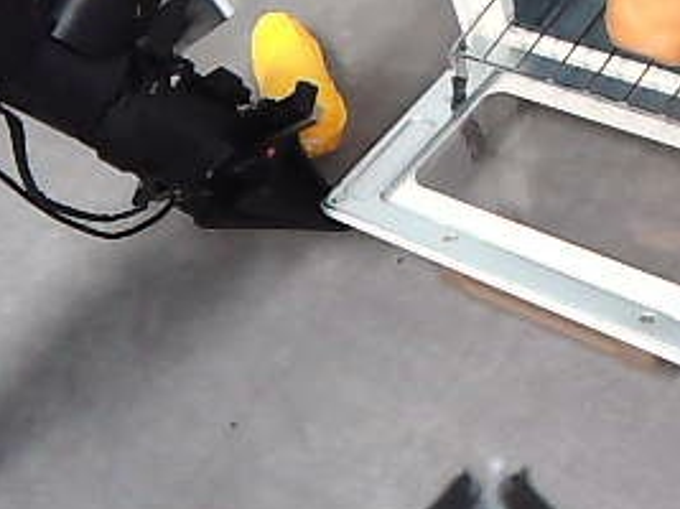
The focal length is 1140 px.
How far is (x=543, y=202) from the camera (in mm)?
677

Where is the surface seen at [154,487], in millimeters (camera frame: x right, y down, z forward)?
(-99, 126, 637)

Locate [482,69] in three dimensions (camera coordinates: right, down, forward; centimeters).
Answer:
(8.8, -11.5, 71.0)

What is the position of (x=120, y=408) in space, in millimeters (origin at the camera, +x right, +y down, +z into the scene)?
(-123, 88, 677)

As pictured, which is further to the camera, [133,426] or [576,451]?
[133,426]

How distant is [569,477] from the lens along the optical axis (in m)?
0.566

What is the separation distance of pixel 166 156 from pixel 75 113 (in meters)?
0.053

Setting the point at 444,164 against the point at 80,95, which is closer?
the point at 80,95

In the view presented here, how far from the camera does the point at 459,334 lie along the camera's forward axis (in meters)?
0.638

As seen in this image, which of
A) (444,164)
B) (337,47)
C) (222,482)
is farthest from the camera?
(337,47)

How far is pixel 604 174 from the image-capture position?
67.5cm

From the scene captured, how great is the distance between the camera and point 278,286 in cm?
69.7

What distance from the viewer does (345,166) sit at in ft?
2.423

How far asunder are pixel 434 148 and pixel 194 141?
14.7 cm

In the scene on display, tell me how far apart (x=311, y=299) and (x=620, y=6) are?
0.804 feet

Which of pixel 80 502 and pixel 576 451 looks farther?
pixel 80 502

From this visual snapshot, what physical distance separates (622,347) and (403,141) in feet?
0.597

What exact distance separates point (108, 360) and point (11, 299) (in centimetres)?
9.3

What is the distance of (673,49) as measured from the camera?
572mm

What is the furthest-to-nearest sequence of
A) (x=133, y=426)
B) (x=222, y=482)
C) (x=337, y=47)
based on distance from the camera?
1. (x=337, y=47)
2. (x=133, y=426)
3. (x=222, y=482)

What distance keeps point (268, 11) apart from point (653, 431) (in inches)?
17.56

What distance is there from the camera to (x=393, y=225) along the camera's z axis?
2.110 ft

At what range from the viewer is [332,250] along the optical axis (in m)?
0.702
